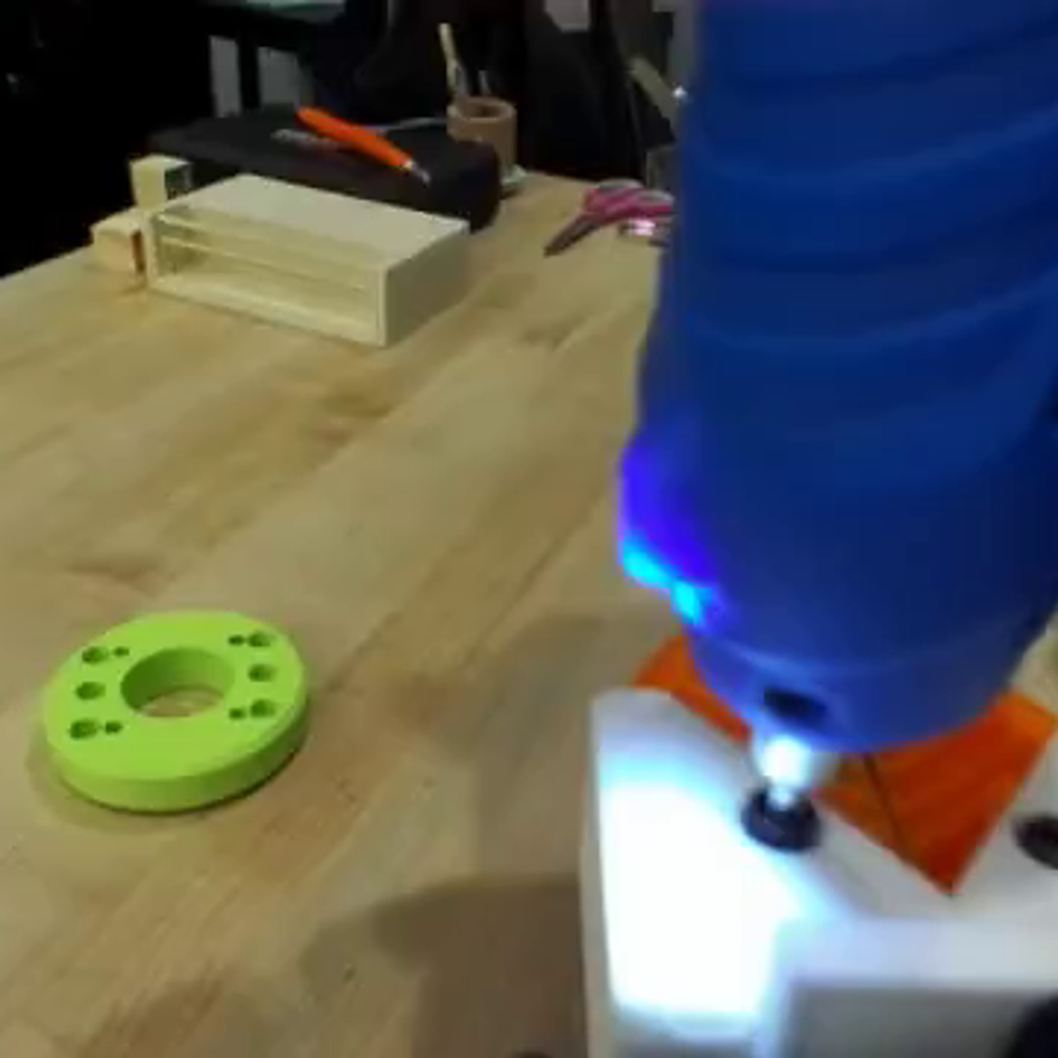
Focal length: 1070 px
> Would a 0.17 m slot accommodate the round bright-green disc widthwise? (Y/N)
Y.
